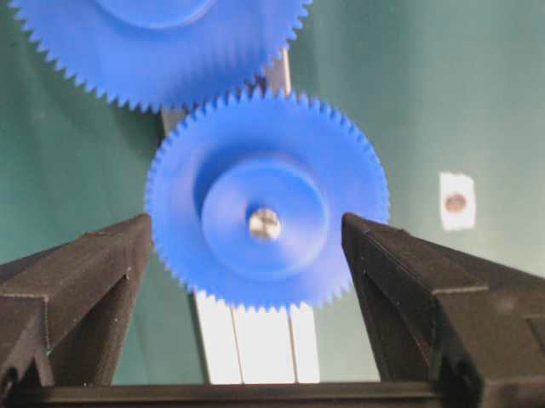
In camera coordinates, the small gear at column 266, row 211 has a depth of 0.22 metres.
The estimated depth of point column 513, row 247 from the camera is 0.30 metres.
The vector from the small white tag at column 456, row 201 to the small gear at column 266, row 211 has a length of 0.13 metres.
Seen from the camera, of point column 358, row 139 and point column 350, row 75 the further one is point column 350, row 75.
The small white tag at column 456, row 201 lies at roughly 0.30 metres from the camera.
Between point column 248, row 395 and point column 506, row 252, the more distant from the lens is point column 506, row 252.
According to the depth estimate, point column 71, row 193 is 0.30 metres from the camera.
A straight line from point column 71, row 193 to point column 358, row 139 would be 0.17 metres long.
